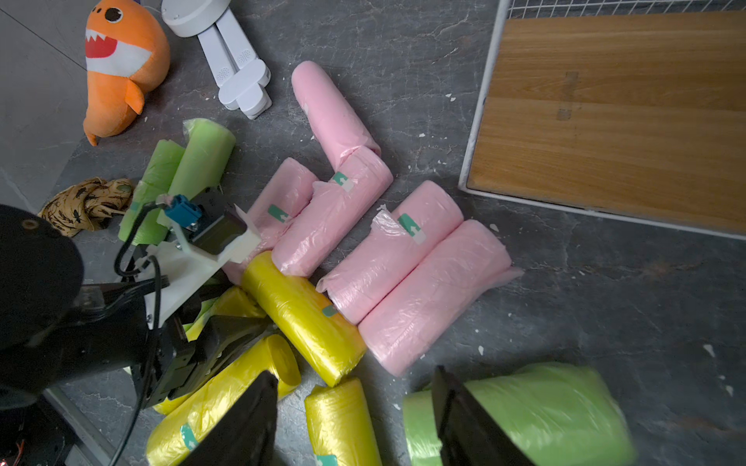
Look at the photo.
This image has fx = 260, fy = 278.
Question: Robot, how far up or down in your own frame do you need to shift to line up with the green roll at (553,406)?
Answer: Down 8.6 cm.

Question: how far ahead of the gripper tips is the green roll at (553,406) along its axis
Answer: 4.6 cm.

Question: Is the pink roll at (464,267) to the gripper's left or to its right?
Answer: Right.

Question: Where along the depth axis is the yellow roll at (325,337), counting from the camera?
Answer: 21.9 cm.

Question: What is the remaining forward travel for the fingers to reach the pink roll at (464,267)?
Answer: 10.9 cm.

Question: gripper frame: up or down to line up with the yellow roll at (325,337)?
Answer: Down.

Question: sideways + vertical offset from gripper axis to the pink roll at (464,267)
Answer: Right 8.1 cm, down 2.5 cm.

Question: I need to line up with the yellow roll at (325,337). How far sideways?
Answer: Left 3.0 cm.

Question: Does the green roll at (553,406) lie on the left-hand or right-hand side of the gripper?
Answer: Right.

